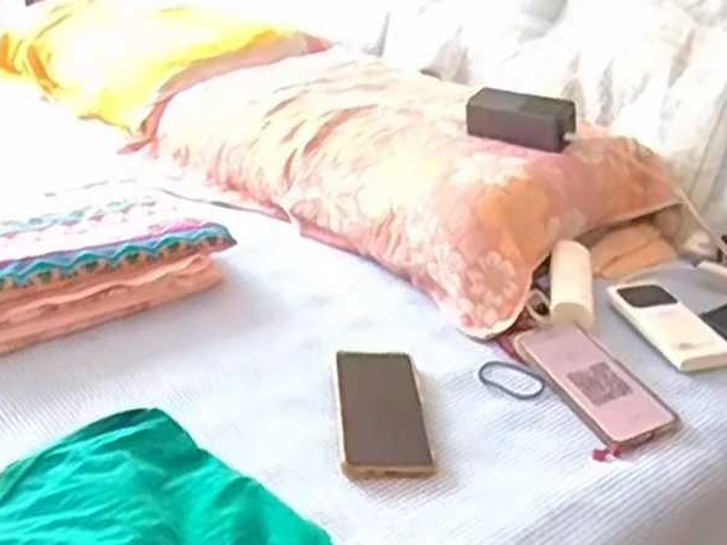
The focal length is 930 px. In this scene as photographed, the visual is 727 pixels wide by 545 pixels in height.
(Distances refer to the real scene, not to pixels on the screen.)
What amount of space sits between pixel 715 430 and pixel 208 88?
877mm

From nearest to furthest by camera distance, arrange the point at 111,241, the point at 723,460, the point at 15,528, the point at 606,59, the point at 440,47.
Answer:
the point at 15,528 < the point at 723,460 < the point at 111,241 < the point at 606,59 < the point at 440,47

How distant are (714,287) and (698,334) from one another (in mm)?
138

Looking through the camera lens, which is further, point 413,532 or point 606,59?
point 606,59

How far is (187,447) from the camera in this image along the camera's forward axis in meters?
0.757

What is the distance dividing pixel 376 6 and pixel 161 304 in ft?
2.687

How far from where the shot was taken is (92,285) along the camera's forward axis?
92.6cm

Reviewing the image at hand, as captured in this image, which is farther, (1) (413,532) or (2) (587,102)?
(2) (587,102)

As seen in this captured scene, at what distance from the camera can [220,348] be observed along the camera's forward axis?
0.913 m

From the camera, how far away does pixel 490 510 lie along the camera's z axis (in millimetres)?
715

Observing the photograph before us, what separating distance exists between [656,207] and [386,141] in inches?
13.80

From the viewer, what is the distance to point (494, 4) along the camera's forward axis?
1.438 m

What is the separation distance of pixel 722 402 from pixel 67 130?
105.9cm

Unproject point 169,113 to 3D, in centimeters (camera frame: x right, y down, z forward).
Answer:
(-28.7, -23.6, 138.1)

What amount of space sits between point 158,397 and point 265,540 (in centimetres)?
22.3

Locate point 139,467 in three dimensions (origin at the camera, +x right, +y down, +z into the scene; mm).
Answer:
(-169, 148, 708)

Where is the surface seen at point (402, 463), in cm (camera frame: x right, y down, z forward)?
(3.2, 15.6, 75.6)

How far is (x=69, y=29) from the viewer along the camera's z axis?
1.618m

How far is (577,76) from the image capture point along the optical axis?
50.56 inches

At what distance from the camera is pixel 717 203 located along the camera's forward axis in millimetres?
1119

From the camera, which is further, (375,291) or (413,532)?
(375,291)

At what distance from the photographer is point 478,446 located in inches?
30.79

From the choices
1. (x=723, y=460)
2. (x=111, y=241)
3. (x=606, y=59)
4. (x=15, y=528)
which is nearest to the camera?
(x=15, y=528)
